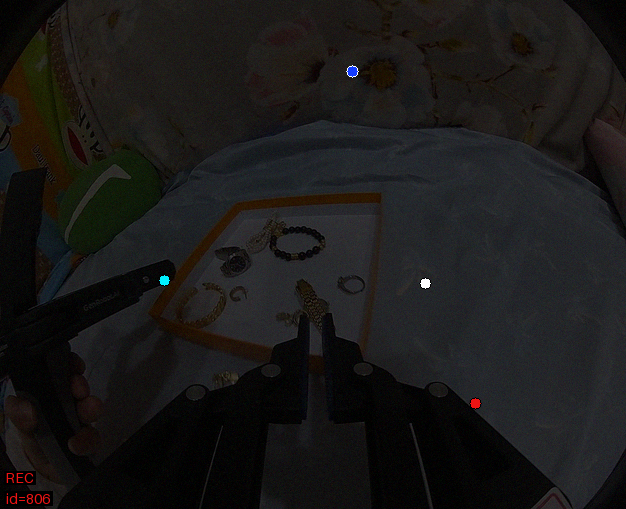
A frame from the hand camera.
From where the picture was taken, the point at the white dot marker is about 201 millimetres away.
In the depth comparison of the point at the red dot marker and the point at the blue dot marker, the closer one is the point at the red dot marker.
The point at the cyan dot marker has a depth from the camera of 170 millimetres.
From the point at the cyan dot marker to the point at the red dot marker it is 248 millimetres.
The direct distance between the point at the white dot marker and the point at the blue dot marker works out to 391 millimetres.
